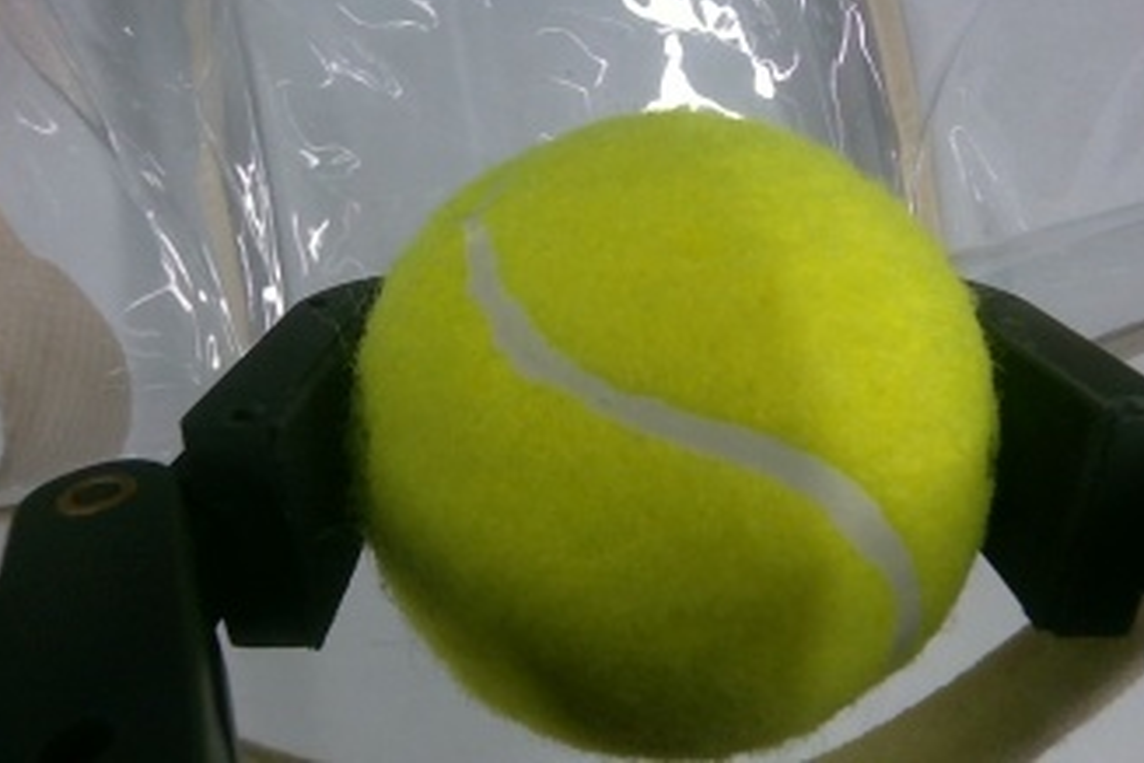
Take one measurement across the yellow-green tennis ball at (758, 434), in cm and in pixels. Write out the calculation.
Real size ≈ 6.4 cm
Edges: (365, 434), (991, 434)
Size in the image = 991 - 365 = 626 px
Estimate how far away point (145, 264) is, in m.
0.271
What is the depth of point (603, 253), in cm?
7.2
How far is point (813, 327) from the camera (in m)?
0.069
